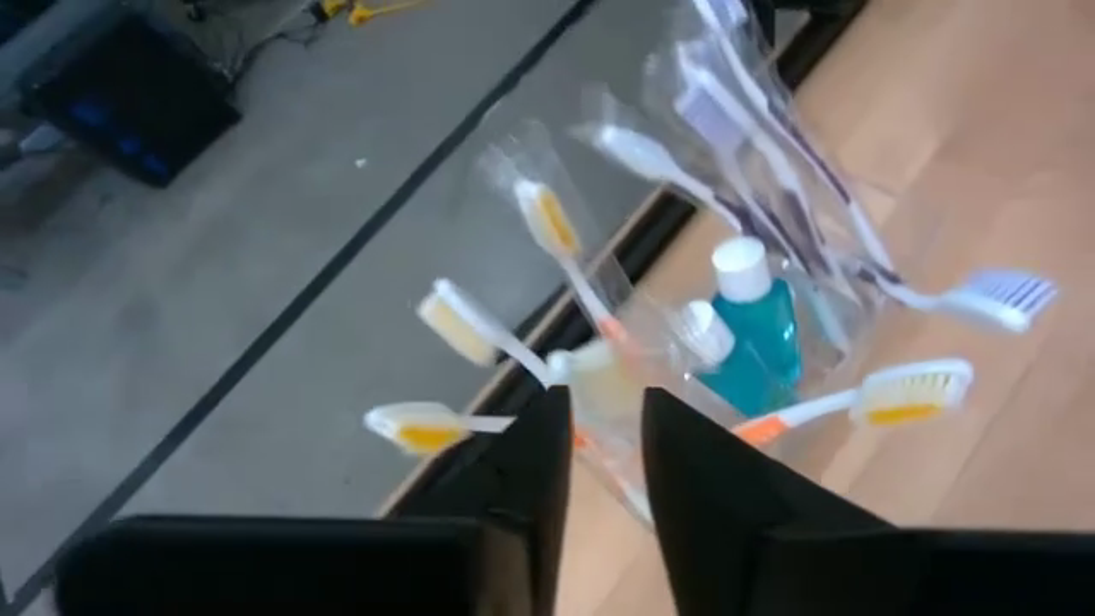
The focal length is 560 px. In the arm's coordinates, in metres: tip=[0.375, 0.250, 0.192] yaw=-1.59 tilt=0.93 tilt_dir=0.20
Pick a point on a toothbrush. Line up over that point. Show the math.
Toothbrush: at (911, 392)
Going straight down, the gripper lands at: (690, 556)
Offset right in the image ≈ 0.085 m
Offset up in the image ≈ 0.033 m
Image right, in the arm's axes = (cos(yaw), sin(yaw)) = (cos(-1.59), sin(-1.59)) = (-0.019, -1.000)
Image up, in the arm's axes = (-sin(yaw), cos(yaw)) = (1.000, -0.019)
Move = offset right * image right + offset up * image up = 0.085 * (-0.019, -1.000) + 0.033 * (1.000, -0.019) = (0.031, -0.086) m
Target = tip + move = (0.375, 0.250) + (0.031, -0.086) = (0.406, 0.164) m
Length of the move = sqrt(0.031^2 + (-0.086)^2) = 0.091 m
Already lined up (within 0.02 m)? 0.091 >= 0.02, so no
